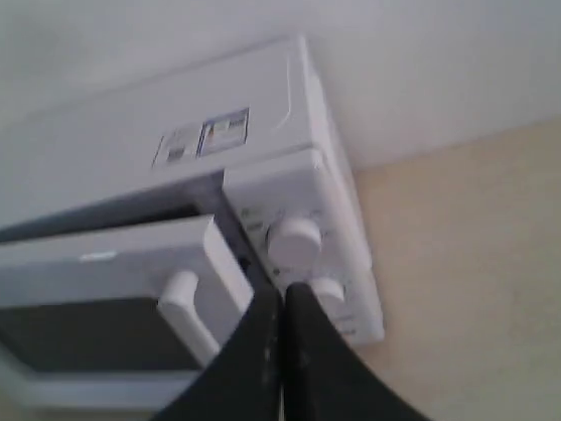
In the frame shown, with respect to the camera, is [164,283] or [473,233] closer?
[164,283]

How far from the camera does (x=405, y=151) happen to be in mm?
745

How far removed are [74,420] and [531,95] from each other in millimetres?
712

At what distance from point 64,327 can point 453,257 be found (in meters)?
0.422

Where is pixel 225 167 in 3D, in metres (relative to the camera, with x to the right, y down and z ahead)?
(-0.046, -0.035, 0.407)

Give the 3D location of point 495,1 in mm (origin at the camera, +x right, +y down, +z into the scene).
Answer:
(263, -257, 601)

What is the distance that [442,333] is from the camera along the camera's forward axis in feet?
1.682

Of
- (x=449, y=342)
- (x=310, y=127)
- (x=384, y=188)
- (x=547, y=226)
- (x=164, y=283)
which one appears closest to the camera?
(x=164, y=283)

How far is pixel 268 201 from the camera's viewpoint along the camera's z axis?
15.25 inches

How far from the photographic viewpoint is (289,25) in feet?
2.040

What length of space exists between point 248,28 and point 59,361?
1.445 feet

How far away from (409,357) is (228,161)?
0.889ft

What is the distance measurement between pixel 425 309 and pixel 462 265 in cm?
7.4

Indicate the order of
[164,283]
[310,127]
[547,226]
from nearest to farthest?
[164,283]
[310,127]
[547,226]

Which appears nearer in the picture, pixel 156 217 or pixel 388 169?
pixel 156 217

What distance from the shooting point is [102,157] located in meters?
0.506

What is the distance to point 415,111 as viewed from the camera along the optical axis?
700mm

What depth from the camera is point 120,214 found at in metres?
0.437

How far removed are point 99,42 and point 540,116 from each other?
2.014 ft

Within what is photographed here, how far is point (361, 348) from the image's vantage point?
20.90 inches

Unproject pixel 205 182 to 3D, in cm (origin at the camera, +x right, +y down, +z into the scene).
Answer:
(-6.2, -2.3, 41.4)

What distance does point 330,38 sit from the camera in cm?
63.3

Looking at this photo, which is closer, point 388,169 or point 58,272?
point 58,272
